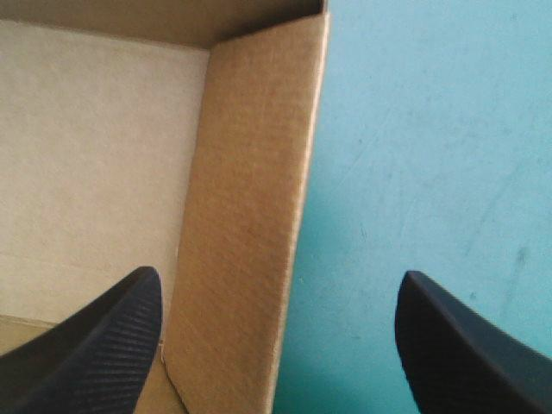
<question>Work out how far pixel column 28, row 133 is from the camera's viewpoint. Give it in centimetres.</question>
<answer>25.2</answer>
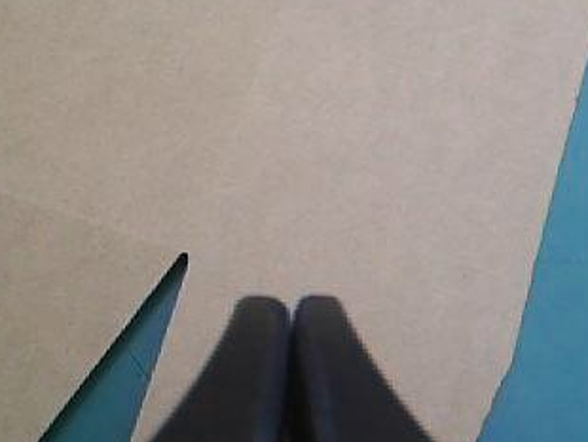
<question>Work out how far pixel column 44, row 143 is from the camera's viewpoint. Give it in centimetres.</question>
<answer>30.5</answer>
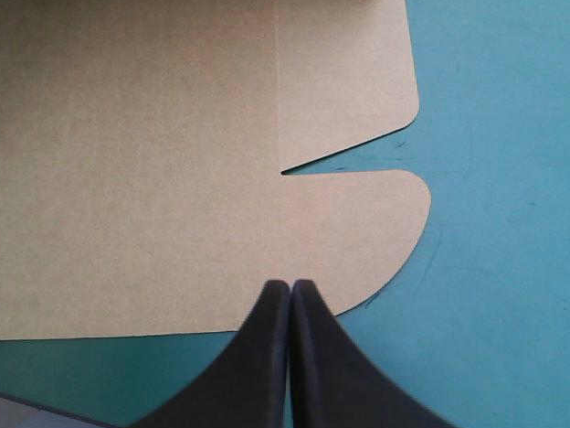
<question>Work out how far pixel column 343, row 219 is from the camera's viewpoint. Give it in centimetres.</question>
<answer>29.5</answer>
